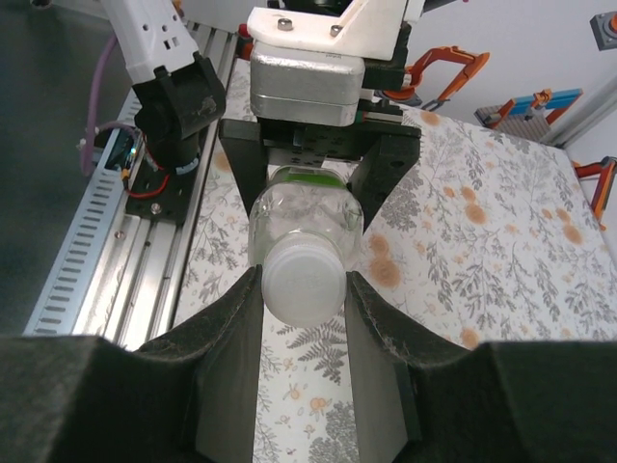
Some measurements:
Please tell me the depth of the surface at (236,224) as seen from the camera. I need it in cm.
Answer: 49.0 centimeters.
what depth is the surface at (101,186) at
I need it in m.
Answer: 0.462 meters.
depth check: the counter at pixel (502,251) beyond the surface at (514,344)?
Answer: Yes.
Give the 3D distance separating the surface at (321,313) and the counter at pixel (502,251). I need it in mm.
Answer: 543 millimeters.
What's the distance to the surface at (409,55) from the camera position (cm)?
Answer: 71.3 centimeters.
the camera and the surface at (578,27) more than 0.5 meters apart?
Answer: Yes.
